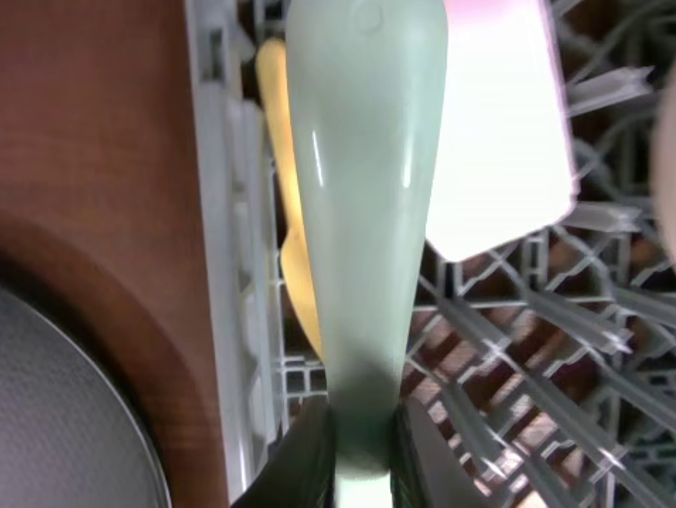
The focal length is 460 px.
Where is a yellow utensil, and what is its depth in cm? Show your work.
Position in the image: (273, 55)
Endpoints: (268, 41), (304, 332)
Size in the image = sqrt((304 - 268)^2 + (332 - 41)^2) = 293 px
Physical size ≈ 14.8 cm
Depth = focal length * physical size / size in the image = 460 * 14.8 / 293 = 23.2 cm
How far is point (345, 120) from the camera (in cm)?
6.7
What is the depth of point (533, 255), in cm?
26.5
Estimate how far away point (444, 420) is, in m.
0.29
